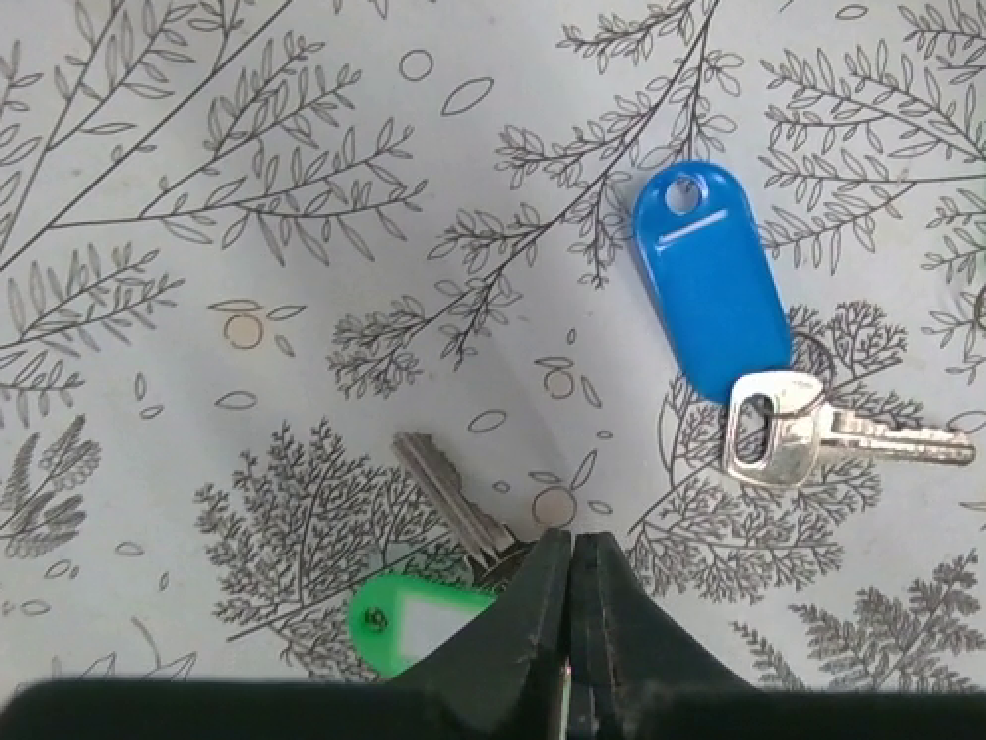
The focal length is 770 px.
Prompt: Would a gripper nudging the blue-tagged key @ (709, 276) straight to the image's closest side edge push it right or left?
Response: Right.

Prompt: A caption banner slides in from one edge of the photo. From which edge, top or bottom, must it come to cover the silver key @ (810, 433) before the blue-tagged key @ (709, 276)?
Response: Bottom.

Prompt: If the camera were level and pointing due south, would the blue-tagged key @ (709, 276) be toward the east or west?
Response: West.

